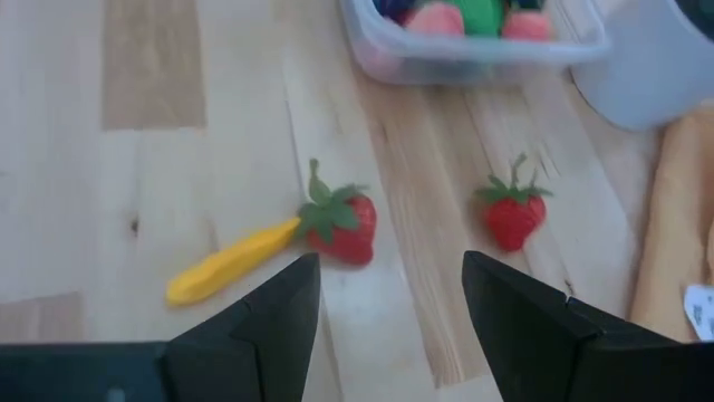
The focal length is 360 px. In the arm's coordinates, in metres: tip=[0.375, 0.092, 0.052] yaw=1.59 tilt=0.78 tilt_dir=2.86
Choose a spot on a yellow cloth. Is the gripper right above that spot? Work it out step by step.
Yellow cloth: at (681, 217)
Spot straight below the gripper: (338, 294)
Gap right in the image ≈ 0.240 m
Gap up in the image ≈ 0.061 m
Image right, in the arm's axes = (cos(yaw), sin(yaw)) = (cos(1.59), sin(1.59)) = (-0.019, 1.000)
Image up, in the arm's axes = (-sin(yaw), cos(yaw)) = (-1.000, -0.019)
Move = gap right · image right + gap up · image up = 0.240 · (-0.019, 1.000) + 0.061 · (-1.000, -0.019) = (-0.066, 0.239) m
Target = tip + move = (0.375, 0.092) + (-0.066, 0.239) = (0.309, 0.331) m
Distance to move = √((-0.066)² + 0.239²) = 0.248 m
Lined up (within 0.02 m)? 0.248 ≥ 0.02, so no
